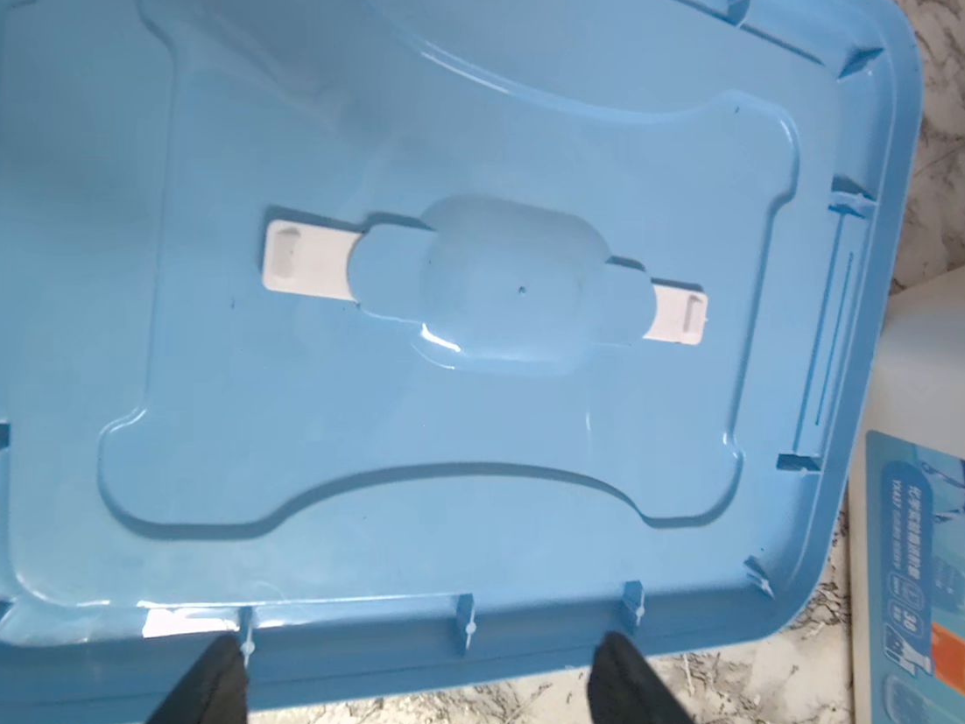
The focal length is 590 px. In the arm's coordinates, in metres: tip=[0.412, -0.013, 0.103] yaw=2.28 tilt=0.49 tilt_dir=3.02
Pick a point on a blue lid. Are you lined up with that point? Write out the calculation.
Blue lid: at (386, 155)
Going straight down, the gripper lands at: (297, 472)
Offset right in the image: about 0.029 m
Offset up in the image: about 0.089 m
Image right, in the arm's axes = (cos(yaw), sin(yaw)) = (cos(2.28), sin(2.28)) = (-0.651, 0.759)
Image up, in the arm's axes = (-sin(yaw), cos(yaw)) = (-0.759, -0.651)
Move = offset right * image right + offset up * image up = 0.029 * (-0.651, 0.759) + 0.089 * (-0.759, -0.651) = (-0.086, -0.036) m
Goal = tip + move = (0.412, -0.013) + (-0.086, -0.036) = (0.326, -0.049) m
Distance to move = sqrt((-0.086)^2 + (-0.036)^2) = 0.093 m
Lined up (within 0.02 m)? 0.093 >= 0.02, so no
